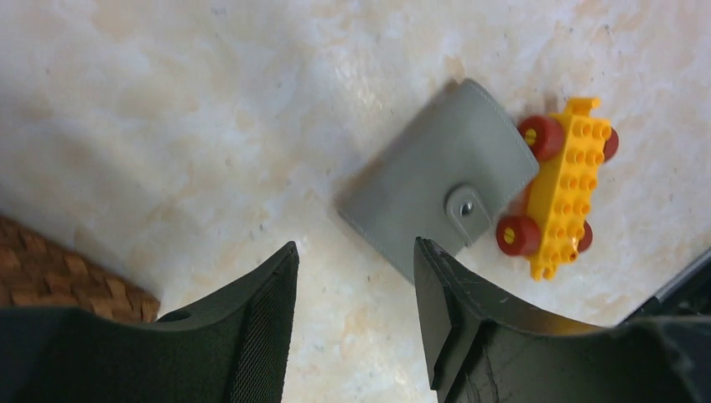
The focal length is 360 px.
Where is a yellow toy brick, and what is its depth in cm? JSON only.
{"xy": [571, 138], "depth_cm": 21.3}
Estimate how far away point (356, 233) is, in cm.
21.4
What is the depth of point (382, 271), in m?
0.23
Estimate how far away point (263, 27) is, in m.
0.17
